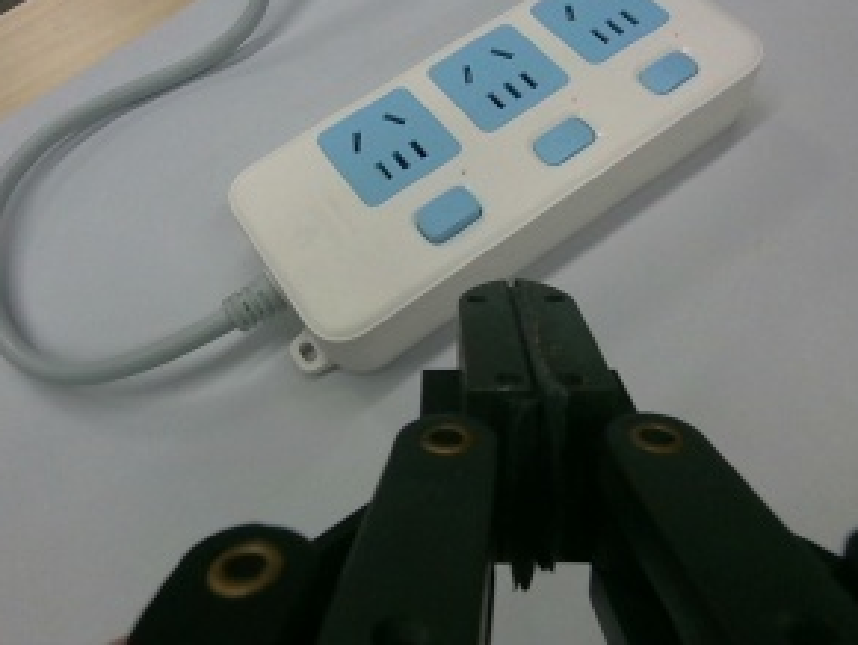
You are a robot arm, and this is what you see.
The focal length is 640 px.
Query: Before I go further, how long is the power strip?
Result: 16.7 centimetres or so.
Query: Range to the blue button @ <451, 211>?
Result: Somewhere near 18.3 centimetres.
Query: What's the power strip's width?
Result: roughly 7.5 centimetres
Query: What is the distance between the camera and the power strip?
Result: Depth: 18.7 centimetres.
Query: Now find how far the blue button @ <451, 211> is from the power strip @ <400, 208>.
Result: Close to 1.5 centimetres.
